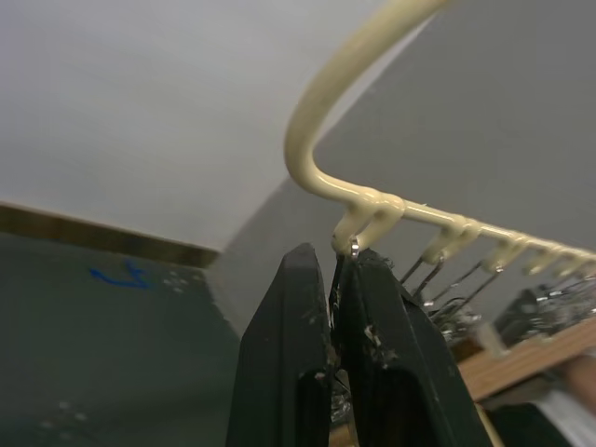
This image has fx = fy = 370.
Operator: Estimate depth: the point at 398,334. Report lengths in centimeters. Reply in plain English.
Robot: The camera sees the point at 398,334 at a depth of 6.3 centimeters.
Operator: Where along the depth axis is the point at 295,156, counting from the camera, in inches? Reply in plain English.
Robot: The distance from the camera to the point at 295,156 is 2.8 inches.
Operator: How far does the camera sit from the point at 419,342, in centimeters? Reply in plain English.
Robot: In this image, the depth of the point at 419,342 is roughly 6.5 centimeters.
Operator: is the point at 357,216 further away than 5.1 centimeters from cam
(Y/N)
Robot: Y
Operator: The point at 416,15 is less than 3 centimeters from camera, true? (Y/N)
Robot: N
